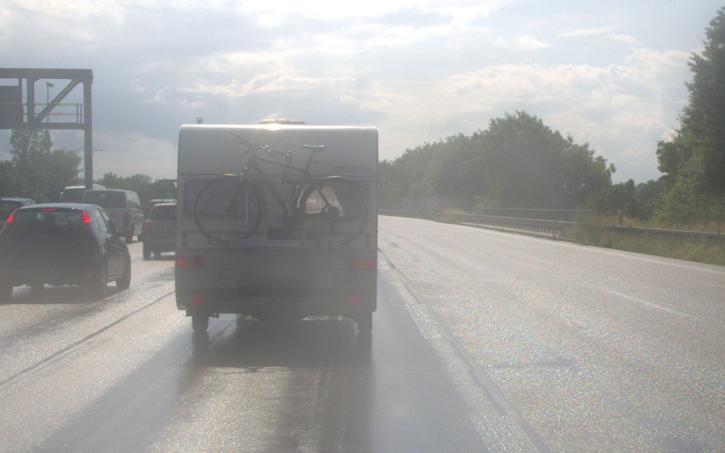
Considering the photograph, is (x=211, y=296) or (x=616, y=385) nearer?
(x=616, y=385)

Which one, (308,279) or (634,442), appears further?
(308,279)

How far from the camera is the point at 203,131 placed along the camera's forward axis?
629 inches

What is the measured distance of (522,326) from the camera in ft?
61.6

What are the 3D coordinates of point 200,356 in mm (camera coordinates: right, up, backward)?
(-1686, -1349, -15725)

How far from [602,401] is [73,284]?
43.3ft

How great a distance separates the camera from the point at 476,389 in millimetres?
12196

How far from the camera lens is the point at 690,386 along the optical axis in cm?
1276

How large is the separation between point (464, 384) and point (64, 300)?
11.4 m

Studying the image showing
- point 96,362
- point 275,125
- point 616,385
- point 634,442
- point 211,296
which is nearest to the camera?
point 634,442

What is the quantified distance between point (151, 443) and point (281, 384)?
3.34m

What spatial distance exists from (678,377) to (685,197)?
175 ft

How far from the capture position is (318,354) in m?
15.7

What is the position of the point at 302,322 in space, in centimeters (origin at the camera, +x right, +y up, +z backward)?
(-64, -101, -1599)

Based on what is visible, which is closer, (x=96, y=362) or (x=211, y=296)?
(x=96, y=362)

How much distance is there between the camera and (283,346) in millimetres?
15835

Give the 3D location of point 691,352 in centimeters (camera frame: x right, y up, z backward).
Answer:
(340, -129, -1558)

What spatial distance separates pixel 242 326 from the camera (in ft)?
51.6

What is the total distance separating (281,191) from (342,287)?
1174mm

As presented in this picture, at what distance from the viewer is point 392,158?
15.9m

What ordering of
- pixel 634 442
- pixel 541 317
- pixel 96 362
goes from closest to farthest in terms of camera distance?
1. pixel 634 442
2. pixel 96 362
3. pixel 541 317

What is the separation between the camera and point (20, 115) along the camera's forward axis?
74.7 metres

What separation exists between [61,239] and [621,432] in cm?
1406
